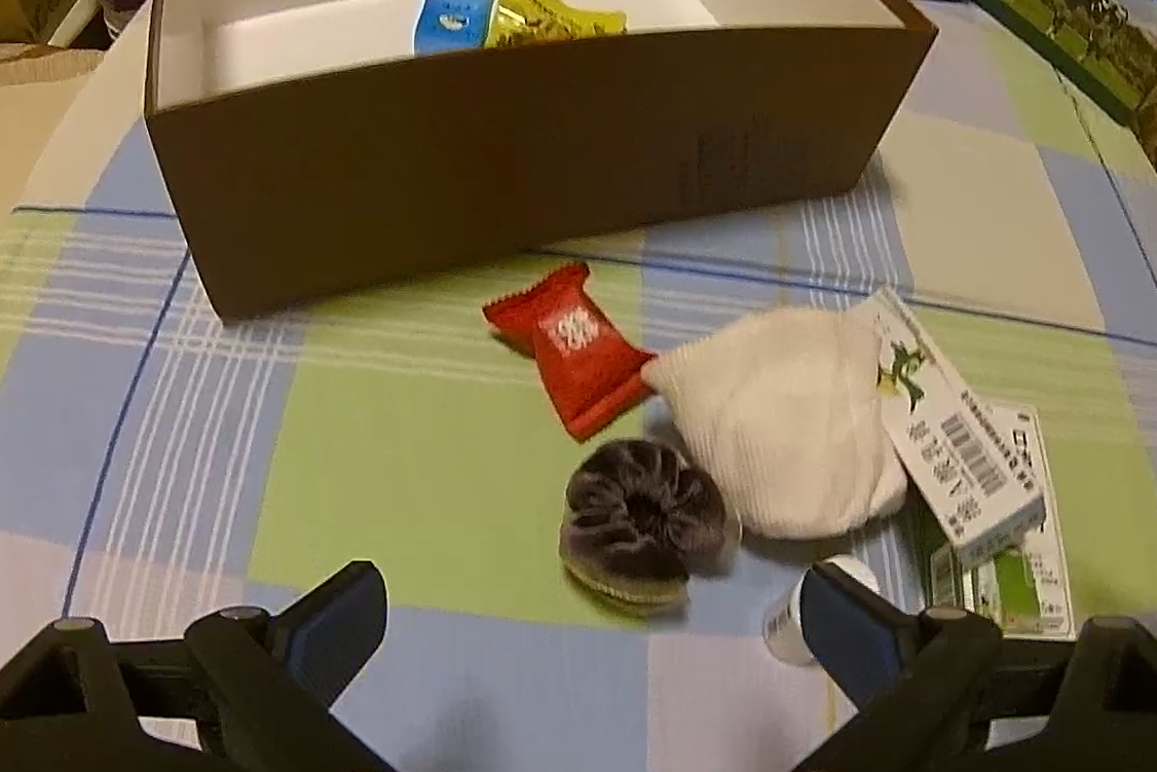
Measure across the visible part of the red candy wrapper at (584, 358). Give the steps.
Real size ~ 6.5 cm
Endpoints: (531, 287), (624, 412)
Size in the image = sqrt((624 - 531)**2 + (412 - 287)**2) = 156 px
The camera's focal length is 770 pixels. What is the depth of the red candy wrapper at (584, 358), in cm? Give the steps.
Depth = focal length * real size / size in the image = 770 * 6.5 / 156 = 32.1 cm
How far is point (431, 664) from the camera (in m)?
0.250
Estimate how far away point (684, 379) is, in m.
0.270
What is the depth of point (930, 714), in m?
0.071
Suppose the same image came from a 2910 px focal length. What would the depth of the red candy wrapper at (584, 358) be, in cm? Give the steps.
Depth = focal length * real size / size in the image = 2910 * 6.5 / 156 = 121.2 cm
